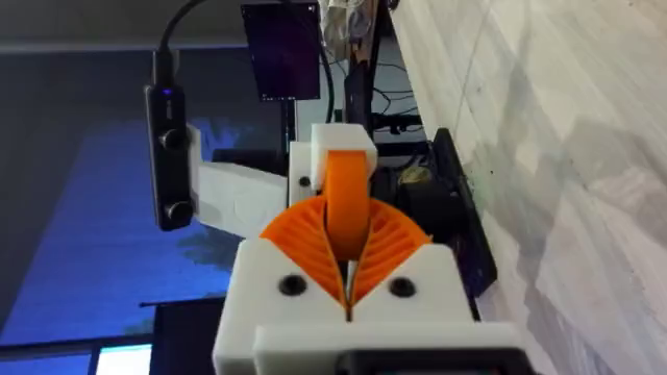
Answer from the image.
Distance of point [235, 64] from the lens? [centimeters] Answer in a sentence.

From where the picture was taken, point [235, 64] is about 286.2 centimeters away.

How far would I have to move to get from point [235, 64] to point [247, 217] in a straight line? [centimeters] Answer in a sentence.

distance from point [235, 64] to point [247, 217] is roughly 280.2 centimeters

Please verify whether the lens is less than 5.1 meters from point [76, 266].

Yes

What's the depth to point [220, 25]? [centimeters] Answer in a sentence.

Point [220, 25] sits 281.9 centimeters from the camera.

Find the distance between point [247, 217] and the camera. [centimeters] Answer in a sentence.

The estimated depth of point [247, 217] from the camera is 30.7 centimeters.

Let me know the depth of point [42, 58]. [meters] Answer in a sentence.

From the lens, point [42, 58] is about 2.656 meters away.

